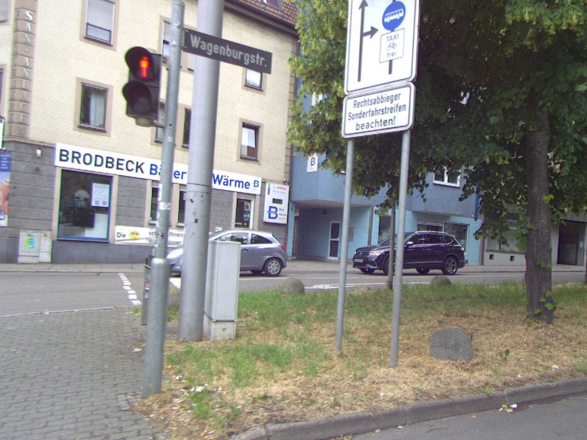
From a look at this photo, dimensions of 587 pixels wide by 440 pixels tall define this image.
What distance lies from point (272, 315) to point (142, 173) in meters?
13.3

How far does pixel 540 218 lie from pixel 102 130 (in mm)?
16094

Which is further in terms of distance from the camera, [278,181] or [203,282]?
[278,181]

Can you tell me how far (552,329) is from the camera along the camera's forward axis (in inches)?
226

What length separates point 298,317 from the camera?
22.0 ft

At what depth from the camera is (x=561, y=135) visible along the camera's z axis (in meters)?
5.93

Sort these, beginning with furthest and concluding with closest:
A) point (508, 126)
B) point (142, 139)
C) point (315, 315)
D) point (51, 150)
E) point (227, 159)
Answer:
point (227, 159), point (142, 139), point (51, 150), point (315, 315), point (508, 126)

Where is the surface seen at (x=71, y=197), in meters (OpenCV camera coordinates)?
(-10.35, -0.97, 21.33)

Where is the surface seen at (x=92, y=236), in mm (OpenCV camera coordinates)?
(-7697, 614, 17474)

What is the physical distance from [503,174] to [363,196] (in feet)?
6.80

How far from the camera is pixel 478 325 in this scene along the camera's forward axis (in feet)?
20.5

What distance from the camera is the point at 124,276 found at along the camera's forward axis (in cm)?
1235

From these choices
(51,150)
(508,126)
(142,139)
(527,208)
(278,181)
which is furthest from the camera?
(278,181)

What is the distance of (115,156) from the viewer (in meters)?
17.7

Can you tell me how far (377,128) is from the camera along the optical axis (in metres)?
4.64

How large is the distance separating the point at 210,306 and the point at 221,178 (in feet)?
48.5

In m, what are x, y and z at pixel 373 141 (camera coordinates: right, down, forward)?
(1.19, -1.12, 6.59)

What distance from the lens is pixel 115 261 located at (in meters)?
17.3

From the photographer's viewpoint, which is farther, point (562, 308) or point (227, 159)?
point (227, 159)

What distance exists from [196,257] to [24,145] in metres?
13.5

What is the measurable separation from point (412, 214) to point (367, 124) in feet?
60.7

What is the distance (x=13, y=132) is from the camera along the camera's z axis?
15989 mm

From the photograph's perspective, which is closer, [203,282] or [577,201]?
[203,282]
